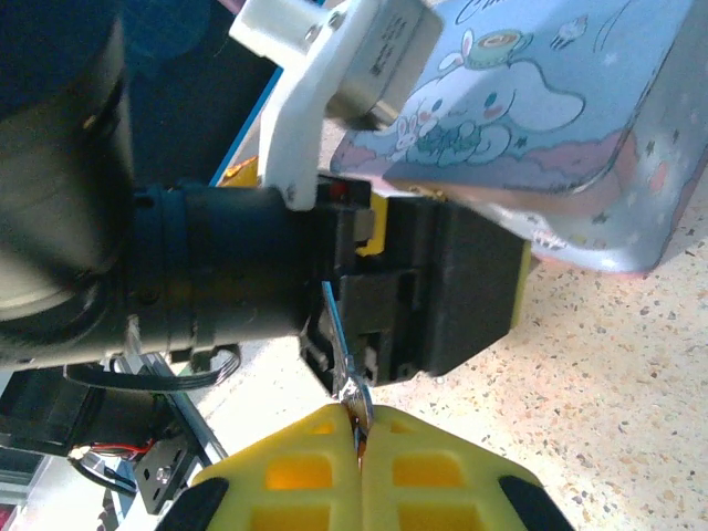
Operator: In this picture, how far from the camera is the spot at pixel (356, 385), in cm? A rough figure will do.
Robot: approximately 9 cm
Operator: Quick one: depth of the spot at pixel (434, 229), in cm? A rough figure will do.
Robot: approximately 14 cm
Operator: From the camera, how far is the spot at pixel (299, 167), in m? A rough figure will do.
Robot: approximately 0.14 m
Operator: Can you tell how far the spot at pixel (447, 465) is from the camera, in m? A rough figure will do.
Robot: approximately 0.07 m
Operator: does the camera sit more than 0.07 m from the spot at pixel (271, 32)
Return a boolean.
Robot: true
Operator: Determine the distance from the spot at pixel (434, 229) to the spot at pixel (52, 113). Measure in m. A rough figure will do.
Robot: approximately 0.10 m
